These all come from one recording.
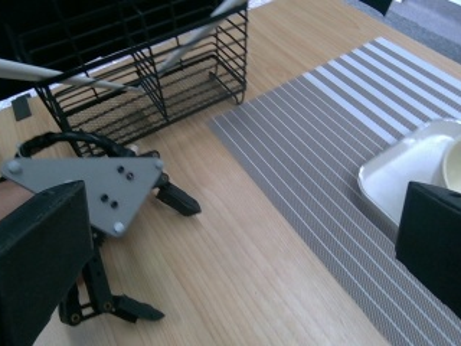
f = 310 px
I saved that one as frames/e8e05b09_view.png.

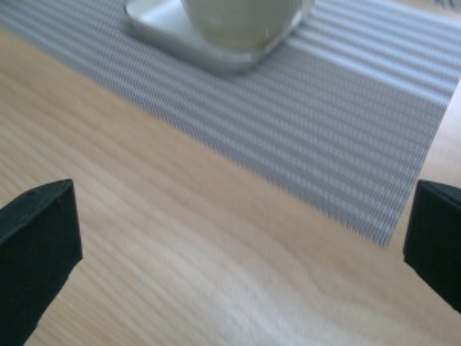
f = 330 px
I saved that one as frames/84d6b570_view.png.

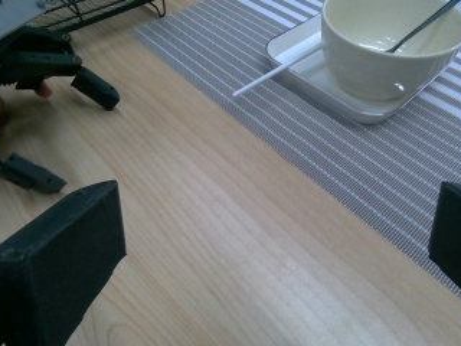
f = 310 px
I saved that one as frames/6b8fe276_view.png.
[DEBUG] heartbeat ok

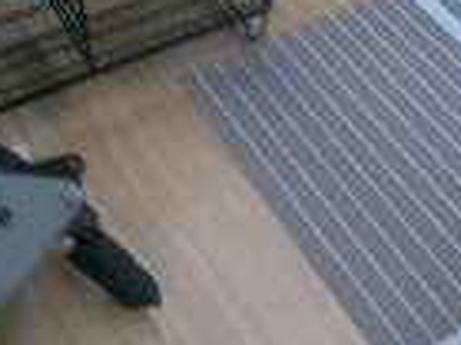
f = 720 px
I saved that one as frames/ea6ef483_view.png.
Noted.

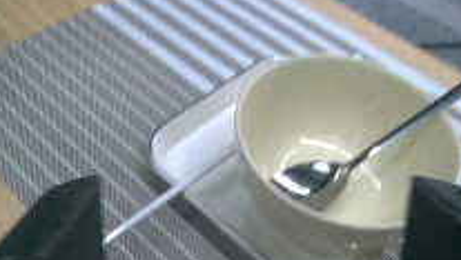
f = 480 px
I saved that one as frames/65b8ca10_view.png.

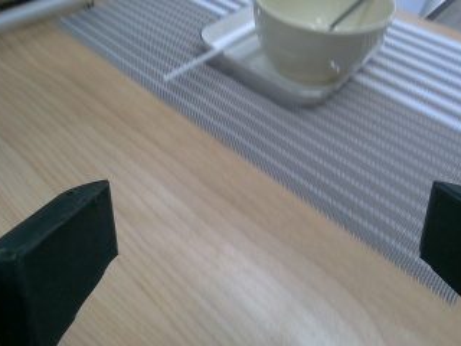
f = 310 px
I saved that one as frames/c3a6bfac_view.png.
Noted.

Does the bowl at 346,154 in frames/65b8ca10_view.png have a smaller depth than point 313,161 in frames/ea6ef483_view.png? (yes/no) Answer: yes
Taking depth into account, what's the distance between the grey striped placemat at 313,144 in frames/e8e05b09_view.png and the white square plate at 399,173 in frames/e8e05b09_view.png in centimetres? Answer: 9.0 centimeters
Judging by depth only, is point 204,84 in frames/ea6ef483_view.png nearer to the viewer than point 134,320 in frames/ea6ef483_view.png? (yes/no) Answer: no
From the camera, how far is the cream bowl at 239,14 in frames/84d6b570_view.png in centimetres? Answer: 25.0 centimeters
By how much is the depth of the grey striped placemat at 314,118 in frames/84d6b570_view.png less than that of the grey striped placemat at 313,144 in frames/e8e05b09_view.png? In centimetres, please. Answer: 9.8 centimeters
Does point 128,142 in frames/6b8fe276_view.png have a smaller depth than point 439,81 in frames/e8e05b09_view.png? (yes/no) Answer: yes
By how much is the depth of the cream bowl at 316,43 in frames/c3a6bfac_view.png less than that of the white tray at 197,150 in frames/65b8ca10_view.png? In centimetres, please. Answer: 8.9 centimeters
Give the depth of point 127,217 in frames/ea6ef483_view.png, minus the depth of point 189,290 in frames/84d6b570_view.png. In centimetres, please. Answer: 16.9 centimeters
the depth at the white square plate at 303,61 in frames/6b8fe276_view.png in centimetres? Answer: 33.1 centimeters
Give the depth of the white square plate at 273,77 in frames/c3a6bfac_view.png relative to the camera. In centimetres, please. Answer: 29.3 centimeters
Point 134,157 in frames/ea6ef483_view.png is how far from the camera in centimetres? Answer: 36.3 centimeters
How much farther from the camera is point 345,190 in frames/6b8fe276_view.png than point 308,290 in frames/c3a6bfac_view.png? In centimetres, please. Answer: 5.8 centimeters
